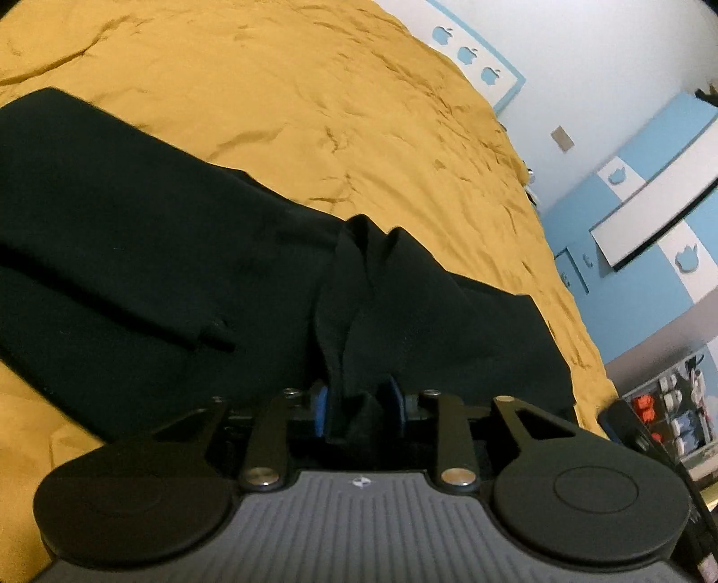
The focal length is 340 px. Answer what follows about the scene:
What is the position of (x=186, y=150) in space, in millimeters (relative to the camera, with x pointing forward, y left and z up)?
(217, 136, 113)

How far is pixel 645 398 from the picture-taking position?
1.186 metres

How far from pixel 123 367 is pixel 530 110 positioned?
2309 millimetres

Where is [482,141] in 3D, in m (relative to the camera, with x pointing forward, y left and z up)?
(1.229, -0.490, 0.643)

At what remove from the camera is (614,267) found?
4.548ft

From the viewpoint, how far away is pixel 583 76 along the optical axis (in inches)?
56.40

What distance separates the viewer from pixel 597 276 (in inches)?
58.38

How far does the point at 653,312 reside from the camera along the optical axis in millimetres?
1101

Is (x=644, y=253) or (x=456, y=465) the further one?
(x=644, y=253)

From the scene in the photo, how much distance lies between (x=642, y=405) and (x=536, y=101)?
1.851m

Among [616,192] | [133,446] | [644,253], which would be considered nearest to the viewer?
[133,446]

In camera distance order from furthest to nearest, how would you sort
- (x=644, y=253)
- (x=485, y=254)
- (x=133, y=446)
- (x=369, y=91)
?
(x=644, y=253) > (x=369, y=91) > (x=485, y=254) > (x=133, y=446)

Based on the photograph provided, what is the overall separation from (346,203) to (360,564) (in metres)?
0.294

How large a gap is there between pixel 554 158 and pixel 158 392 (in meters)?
2.439

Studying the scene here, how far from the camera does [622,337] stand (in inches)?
48.14

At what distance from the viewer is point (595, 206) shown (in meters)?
1.694

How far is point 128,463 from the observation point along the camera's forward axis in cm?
5.5

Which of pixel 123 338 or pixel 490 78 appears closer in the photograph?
pixel 123 338

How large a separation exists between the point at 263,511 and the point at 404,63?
1427mm

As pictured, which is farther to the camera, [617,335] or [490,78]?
[490,78]

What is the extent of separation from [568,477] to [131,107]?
351 millimetres

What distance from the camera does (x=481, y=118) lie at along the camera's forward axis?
1254 mm

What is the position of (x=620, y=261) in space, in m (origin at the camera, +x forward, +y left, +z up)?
(1.353, -1.309, 0.184)
